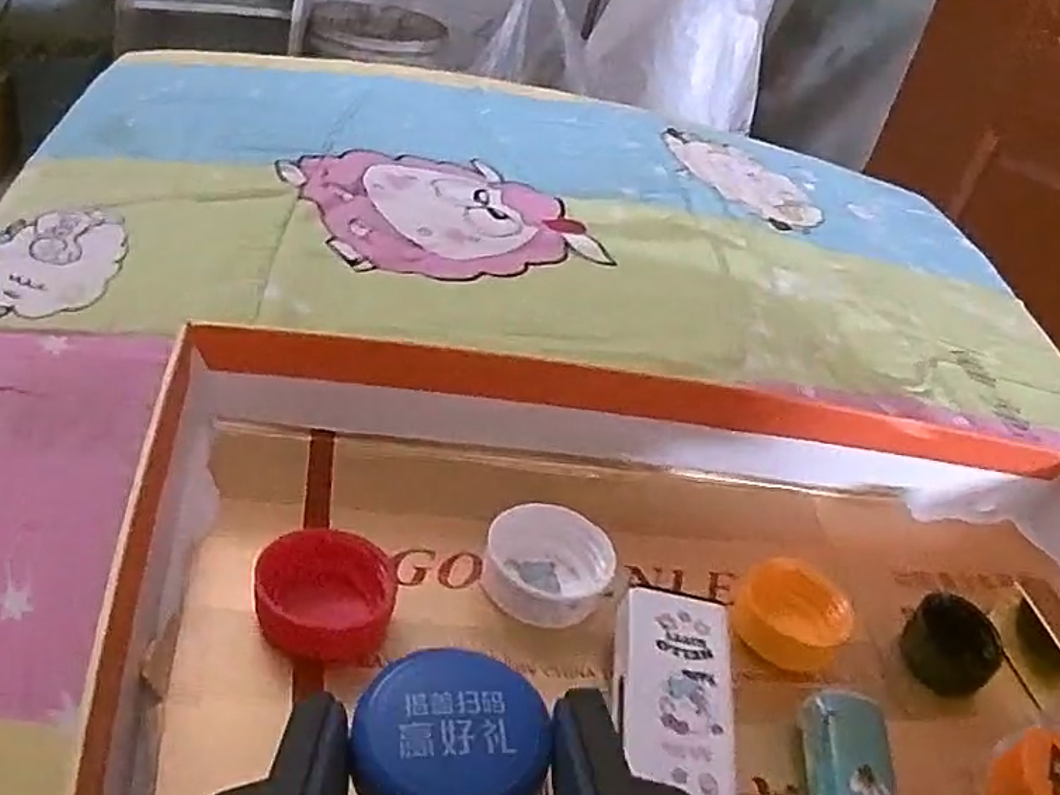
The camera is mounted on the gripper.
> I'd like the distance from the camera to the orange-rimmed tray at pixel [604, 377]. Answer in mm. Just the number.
221
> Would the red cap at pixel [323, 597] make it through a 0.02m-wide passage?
No
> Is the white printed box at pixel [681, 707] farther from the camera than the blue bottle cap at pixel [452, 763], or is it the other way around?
white printed box
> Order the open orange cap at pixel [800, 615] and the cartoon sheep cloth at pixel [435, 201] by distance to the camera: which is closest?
open orange cap
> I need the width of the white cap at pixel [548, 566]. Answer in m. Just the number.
0.032
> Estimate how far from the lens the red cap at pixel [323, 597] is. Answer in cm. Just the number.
18.3
